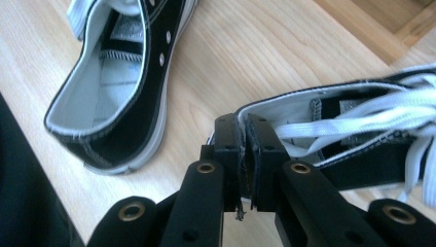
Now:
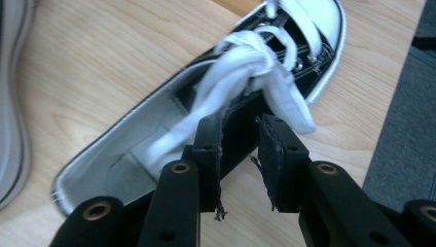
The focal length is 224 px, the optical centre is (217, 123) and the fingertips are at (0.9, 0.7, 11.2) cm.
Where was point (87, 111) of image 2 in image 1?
[217, 108]
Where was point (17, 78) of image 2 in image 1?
[170, 64]
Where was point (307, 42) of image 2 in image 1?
out of view
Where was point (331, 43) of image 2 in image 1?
out of view
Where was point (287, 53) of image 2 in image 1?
out of view
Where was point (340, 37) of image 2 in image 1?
out of view
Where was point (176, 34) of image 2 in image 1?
[311, 60]
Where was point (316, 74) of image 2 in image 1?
out of view
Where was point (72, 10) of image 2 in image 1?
[224, 16]
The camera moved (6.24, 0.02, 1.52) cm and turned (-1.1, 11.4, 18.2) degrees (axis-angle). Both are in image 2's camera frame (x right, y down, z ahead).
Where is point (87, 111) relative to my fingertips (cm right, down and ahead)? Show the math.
Match in image 1: (217, 108)
Lens distortion: small
Corrected for the turn = (217, 108) rotated by (1.1, -11.4, -18.2) degrees = (167, 111)
Parallax in x = 167 - 87 = 80 px
Pixels from centre = 167 - 217 = -50 px
Depth = (focal length · move right - pixels from centre · move ahead) / parallax = (224 · 6.24 - (-50) · 1.52) / 80 = (1397.76 - (-76)) / 80 = 1473.76 / 80 = 18.4 cm
Right of the camera = (x - centre x) · depth / focal length = (87 - 217) · 18.4 / 224 = -10.7 cm
Down from the camera = (y - centre y) · depth / focal length = (111 - 123) · 18.4 / 224 = -1.0 cm
From the fingertips = (right, down, depth) - fingertips = (-10.7, -1.0, 18.4) - (0.9, 0.7, 11.2) = (-11.6, -1.7, 7.2) cm
Between the fingers? no
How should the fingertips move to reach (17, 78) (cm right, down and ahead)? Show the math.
Match in image 1: (170, 64)
Lens distortion: small
Corrected for the turn = (170, 64) rotated by (1.1, -11.4, -18.2) degrees = (103, 81)
Parallax in x = 103 - 17 = 86 px
Pixels from centre = 103 - 217 = -114 px
Depth = (focal length · move right - pixels from centre · move ahead) / parallax = (224 · 6.24 - (-114) · 1.52) / 86 = (1397.76 - (-173.28)) / 86 = 1571.04 / 86 = 18.3 cm
Right of the camera ≈ -16.5 cm
Down from the camera ≈ -3.7 cm
From the fingertips = (right, down, depth) - fingertips = (-16.5, -3.7, 18.3) - (0.9, 0.7, 11.2) = (-17.4, -4.4, 7.1) cm
Between the fingers? no
